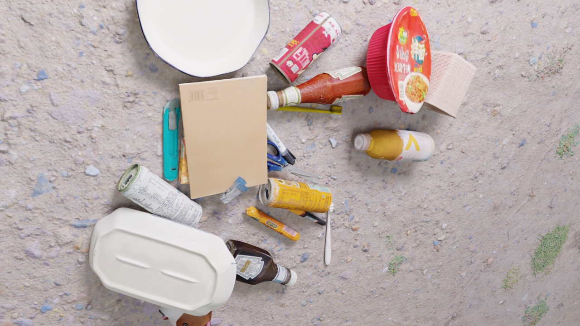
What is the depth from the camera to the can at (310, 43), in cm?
72.9
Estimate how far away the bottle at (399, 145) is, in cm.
89.5
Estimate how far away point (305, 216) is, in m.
0.899
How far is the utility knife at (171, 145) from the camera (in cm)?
71.6
